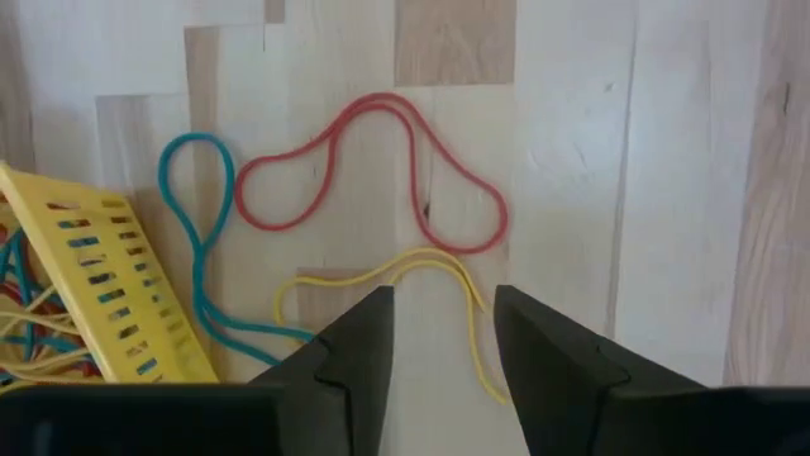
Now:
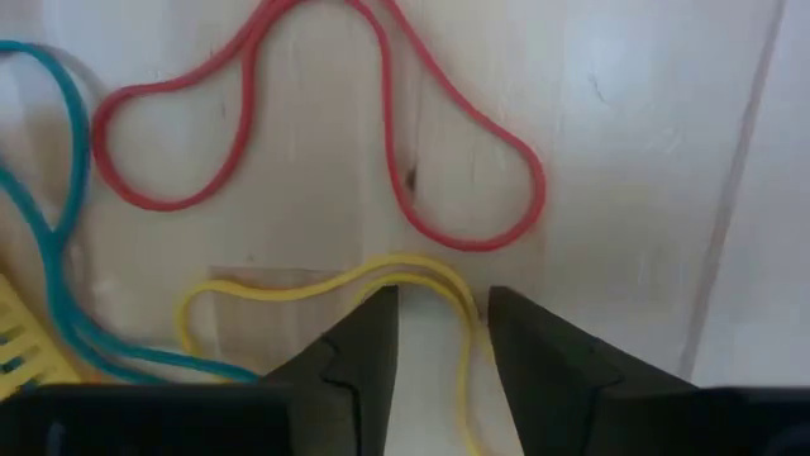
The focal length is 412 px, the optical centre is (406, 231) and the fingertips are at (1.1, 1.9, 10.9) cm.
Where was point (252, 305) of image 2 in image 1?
[323, 290]
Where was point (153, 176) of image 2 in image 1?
[268, 210]
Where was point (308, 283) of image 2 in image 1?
[359, 274]
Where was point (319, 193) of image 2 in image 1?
[369, 219]
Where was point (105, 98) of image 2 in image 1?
[245, 164]
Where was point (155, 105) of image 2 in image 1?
[274, 168]
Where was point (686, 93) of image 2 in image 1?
[584, 158]
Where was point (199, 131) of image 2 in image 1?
[298, 182]
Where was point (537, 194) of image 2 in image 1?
[503, 219]
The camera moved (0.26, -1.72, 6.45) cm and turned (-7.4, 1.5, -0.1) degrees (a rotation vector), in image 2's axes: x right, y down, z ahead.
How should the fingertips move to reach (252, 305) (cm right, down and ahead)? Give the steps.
Match in image 1: (323, 290)
Lens distortion: small
Without the rotation = (323, 290) rotated by (7.4, -1.5, 0.1) degrees = (313, 236)
Parallax in y = 236 - 305 = -69 px
Pixels from centre = 236 - 231 = 5 px
Depth = (focal length × move down - pixels from centre × move ahead) / parallax = (412 × (-1.72) - 5 × 6.45) / (-69) = (-708.64 - 32.25) / (-69) = -740.89 / (-69) = 10.7 cm
Right of the camera = (x - centre x) × depth / focal length = (252 - 406) × 10.7 / 412 = -4.0 cm
Down from the camera = (y - centre y) × depth / focal length = (305 - 231) × 10.7 / 412 = 1.9 cm
Offset = (right, down, depth) - fingertips = (-4.0, 1.9, 10.7) - (1.1, 1.9, 10.9) = (-5.1, 0.0, -0.2) cm
Between the fingers? no
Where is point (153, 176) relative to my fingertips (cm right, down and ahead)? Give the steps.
Match in image 1: (268, 210)
Lens distortion: small
Without the rotation = (268, 210) rotated by (7.4, -1.5, 0.1) degrees = (254, 155)
Parallax in x = 254 - 153 = 101 px
Pixels from centre = 254 - 406 = -152 px
Depth = (focal length × move right - pixels from centre × move ahead) / parallax = (412 × 0.26 - (-152) × 6.45) / 101 = (107.12 - (-980.4)) / 101 = 1087.52 / 101 = 10.8 cm
Right of the camera = (x - centre x) × depth / focal length = (153 - 406) × 10.8 / 412 = -6.6 cm
Down from the camera = (y - centre y) × depth / focal length = (176 - 231) × 10.8 / 412 = -1.4 cm
Offset = (right, down, depth) - fingertips = (-6.6, -1.4, 10.8) - (1.1, 1.9, 10.9) = (-7.7, -3.3, -0.1) cm
Between the fingers? no
